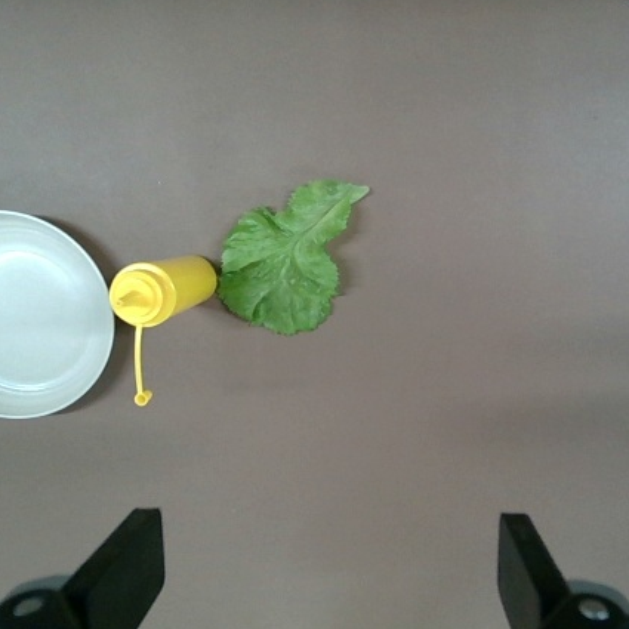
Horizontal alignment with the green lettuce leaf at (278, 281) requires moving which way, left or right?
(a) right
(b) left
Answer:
(b) left
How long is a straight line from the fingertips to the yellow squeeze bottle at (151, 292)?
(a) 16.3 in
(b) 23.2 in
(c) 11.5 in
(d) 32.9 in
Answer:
(c) 11.5 in
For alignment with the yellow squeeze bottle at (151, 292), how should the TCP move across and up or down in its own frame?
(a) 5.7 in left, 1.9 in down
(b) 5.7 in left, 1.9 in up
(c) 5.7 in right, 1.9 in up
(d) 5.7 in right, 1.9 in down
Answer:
(b) 5.7 in left, 1.9 in up
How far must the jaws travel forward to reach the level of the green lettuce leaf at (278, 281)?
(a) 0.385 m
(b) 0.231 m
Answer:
(a) 0.385 m
